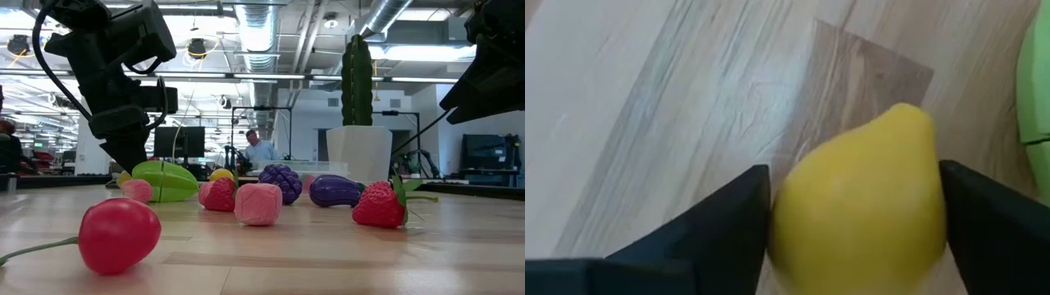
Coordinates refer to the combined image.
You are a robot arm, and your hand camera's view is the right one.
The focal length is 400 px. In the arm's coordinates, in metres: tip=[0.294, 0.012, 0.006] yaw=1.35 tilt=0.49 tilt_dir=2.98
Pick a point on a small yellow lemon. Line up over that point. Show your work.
Small yellow lemon: at (860, 218)
Spot straight below the gripper: (852, 180)
Error right in the picture ≈ 0.001 m
Error up in the picture ≈ -0.008 m
Picture right, in the arm's axes = (cos(yaw), sin(yaw)) = (cos(1.35), sin(1.35)) = (0.219, 0.976)
Picture up, in the arm's axes = (-sin(yaw), cos(yaw)) = (-0.976, 0.219)
Move = error right × picture right + error up × picture up = 0.001 × (0.219, 0.976) + (-0.008) × (-0.976, 0.219) = (0.008, -0.001) m
New position = tip + move = (0.294, 0.012) + (0.008, -0.001) = (0.302, 0.011) m
Distance to move = √(0.008² + (-0.001)²) = 0.008 m
Already lined up (within 0.02 m)? 0.008 < 0.02, so yes
